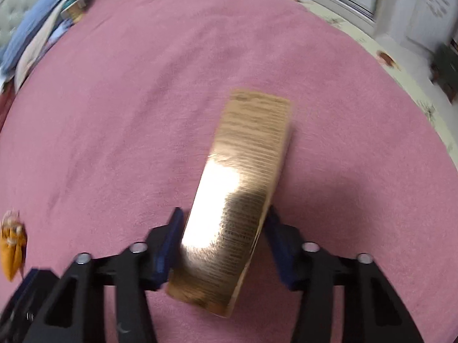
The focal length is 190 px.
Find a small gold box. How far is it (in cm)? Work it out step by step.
Position in the image: (244, 162)
Edge pixels: (197, 189), (266, 211)
Size in the image = √((266 − 197)² + (211 − 189)²) = 72 px
Physical size ≈ 3.6 cm
Distance from the camera = focal length × physical size / size in the image = 190 × 3.6 / 72 = 9.5 cm
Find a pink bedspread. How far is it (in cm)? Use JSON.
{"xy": [104, 144], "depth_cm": 17.5}
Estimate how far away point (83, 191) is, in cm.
16.5
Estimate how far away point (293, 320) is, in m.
0.091
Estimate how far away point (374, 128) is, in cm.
11.8
